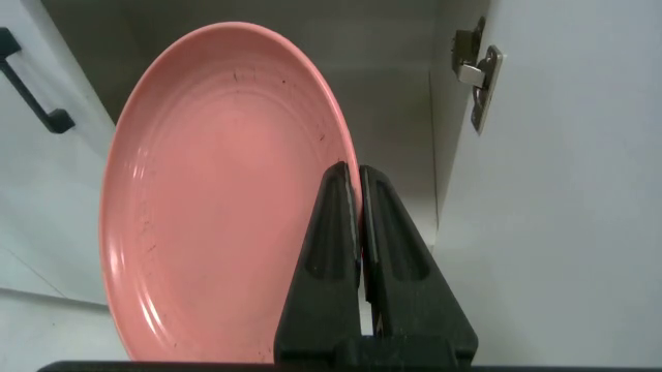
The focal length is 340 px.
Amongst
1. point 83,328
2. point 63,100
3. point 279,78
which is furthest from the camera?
point 83,328

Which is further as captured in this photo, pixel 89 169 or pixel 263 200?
pixel 89 169

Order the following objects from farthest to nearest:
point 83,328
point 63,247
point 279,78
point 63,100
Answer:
point 83,328 → point 63,247 → point 63,100 → point 279,78

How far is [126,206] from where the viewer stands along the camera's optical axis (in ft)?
0.763

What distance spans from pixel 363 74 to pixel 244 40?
484 millimetres

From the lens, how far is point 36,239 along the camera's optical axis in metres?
0.531

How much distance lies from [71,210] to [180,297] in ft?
1.130

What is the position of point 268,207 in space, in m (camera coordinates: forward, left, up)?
(0.186, 0.033, -0.012)

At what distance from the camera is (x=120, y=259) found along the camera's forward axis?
22.8 cm

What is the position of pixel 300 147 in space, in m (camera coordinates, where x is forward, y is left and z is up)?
(0.171, 0.014, 0.020)

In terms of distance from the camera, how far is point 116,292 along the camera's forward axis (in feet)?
0.721

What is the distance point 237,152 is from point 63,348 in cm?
85.9

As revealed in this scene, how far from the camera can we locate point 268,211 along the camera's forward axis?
186mm

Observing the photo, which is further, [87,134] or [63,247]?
[63,247]

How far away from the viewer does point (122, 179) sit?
0.230m

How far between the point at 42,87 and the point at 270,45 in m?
0.339

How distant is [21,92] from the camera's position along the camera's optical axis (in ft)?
1.103

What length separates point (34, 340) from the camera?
0.766 meters

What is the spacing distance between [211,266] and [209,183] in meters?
0.051

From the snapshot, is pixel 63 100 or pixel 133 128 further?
pixel 63 100

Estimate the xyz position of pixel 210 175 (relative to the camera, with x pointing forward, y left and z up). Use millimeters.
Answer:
(207, 73, 7)

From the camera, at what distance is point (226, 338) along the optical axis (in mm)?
195

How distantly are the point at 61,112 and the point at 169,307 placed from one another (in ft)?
0.954
